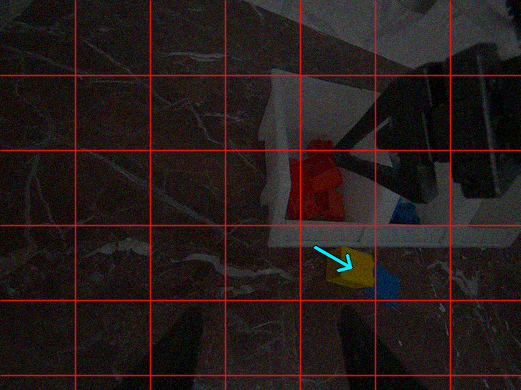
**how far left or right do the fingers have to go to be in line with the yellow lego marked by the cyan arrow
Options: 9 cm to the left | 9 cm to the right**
9 cm to the right

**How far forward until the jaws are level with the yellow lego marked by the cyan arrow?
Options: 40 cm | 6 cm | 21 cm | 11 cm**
11 cm

